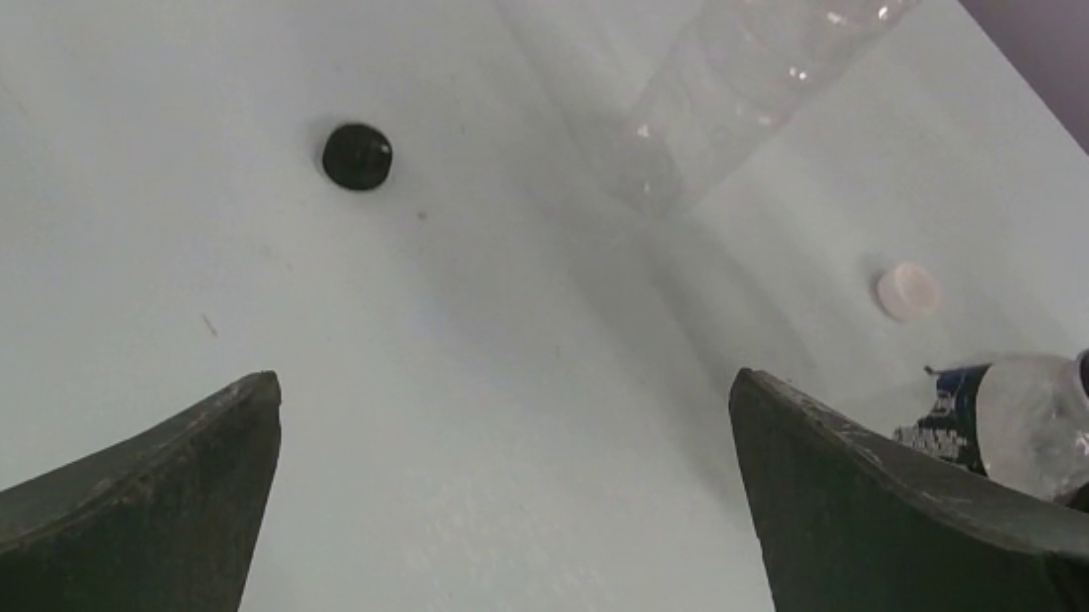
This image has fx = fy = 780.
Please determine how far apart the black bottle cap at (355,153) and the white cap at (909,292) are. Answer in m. 0.312 metres.
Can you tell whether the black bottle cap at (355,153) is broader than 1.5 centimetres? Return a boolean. True
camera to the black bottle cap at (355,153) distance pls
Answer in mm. 338 millimetres.
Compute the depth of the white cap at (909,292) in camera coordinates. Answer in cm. 43.2 centimetres.
